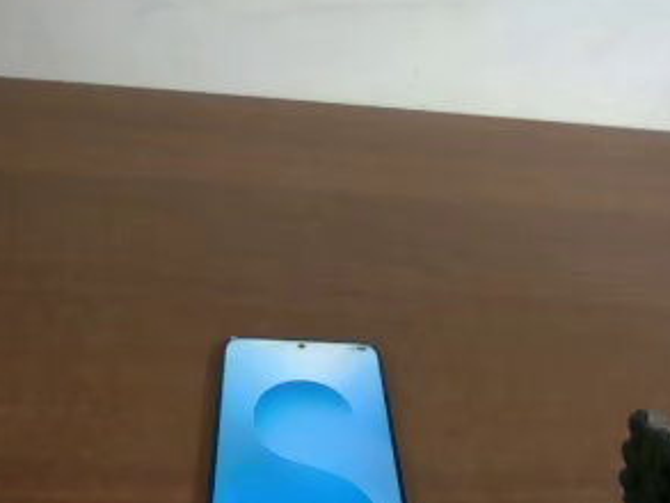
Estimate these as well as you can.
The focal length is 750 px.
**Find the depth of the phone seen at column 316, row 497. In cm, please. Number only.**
28.7

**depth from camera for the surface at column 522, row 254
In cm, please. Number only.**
45.9

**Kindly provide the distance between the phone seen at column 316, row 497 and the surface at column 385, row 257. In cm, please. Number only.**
17.8

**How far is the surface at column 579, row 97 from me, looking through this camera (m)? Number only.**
0.636

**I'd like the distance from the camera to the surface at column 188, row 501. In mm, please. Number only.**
283

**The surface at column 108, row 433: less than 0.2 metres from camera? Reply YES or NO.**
NO

